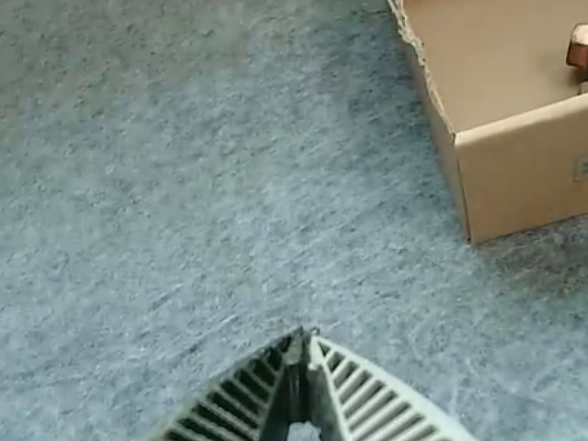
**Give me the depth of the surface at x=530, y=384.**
Close to 158 mm.

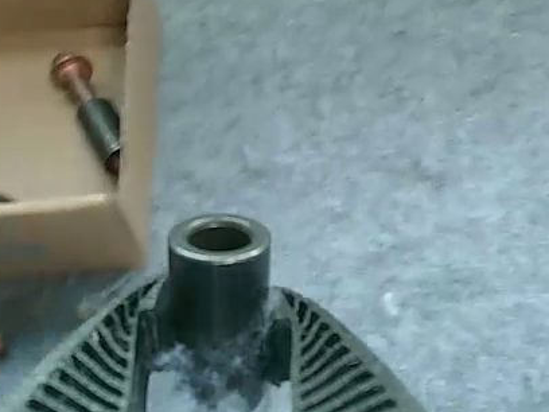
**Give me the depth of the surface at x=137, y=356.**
Close to 99 mm.

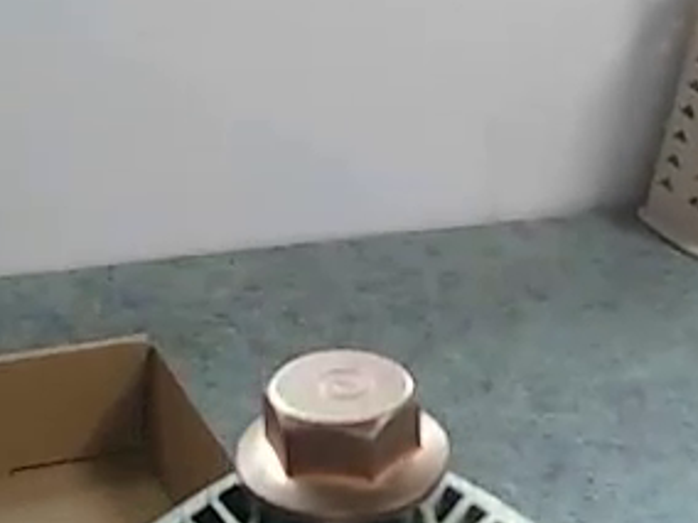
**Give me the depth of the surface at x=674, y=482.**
Close to 470 mm.

